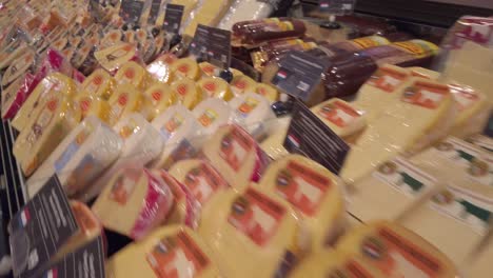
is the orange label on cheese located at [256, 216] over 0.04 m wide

yes

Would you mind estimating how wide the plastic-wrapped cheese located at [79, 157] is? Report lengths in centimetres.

about 7.9 cm

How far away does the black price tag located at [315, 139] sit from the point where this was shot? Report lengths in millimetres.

about 822 mm

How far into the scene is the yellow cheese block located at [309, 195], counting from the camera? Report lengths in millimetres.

about 717 mm

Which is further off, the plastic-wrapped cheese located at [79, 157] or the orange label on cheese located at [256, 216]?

the plastic-wrapped cheese

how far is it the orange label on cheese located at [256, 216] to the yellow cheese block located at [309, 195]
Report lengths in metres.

about 0.070 m

